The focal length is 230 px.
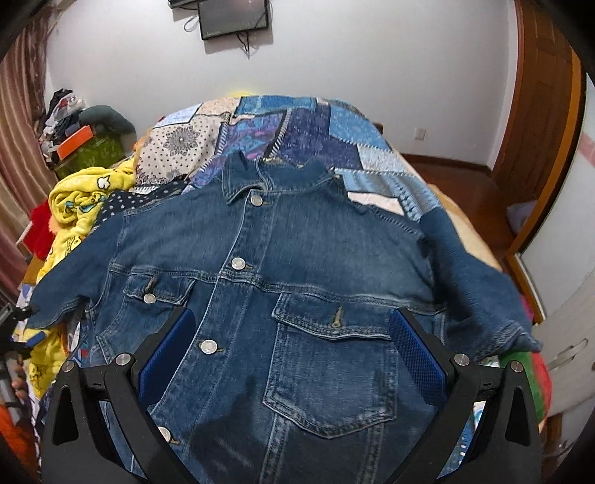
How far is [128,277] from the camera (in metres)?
0.273

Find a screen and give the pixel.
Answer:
[234,16]

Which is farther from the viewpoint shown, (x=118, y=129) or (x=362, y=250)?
(x=118, y=129)

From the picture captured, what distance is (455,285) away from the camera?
0.167 m

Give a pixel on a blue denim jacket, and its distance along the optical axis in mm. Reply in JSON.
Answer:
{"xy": [282, 268], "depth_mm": 265}

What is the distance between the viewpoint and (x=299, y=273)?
0.854 ft

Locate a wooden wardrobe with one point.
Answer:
(539,111)

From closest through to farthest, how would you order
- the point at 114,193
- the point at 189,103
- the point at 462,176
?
the point at 114,193 → the point at 189,103 → the point at 462,176

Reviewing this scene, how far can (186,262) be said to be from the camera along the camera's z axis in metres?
0.272

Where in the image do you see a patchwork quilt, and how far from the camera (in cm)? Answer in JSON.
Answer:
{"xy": [297, 126], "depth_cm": 52.4}

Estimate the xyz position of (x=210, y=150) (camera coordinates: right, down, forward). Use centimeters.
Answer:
(-21.9, -26.5, 56.1)

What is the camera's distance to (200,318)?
221 mm

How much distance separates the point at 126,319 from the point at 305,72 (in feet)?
4.832

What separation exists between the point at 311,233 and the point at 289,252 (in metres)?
0.042

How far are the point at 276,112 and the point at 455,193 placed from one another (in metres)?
1.408

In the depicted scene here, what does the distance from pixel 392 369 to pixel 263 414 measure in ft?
0.394

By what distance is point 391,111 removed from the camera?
1262 millimetres

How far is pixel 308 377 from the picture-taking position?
17.4cm

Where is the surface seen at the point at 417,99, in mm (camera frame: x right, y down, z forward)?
(880, -1021, 1161)

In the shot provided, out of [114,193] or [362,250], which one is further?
[114,193]

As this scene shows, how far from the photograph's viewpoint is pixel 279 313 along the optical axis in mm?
224
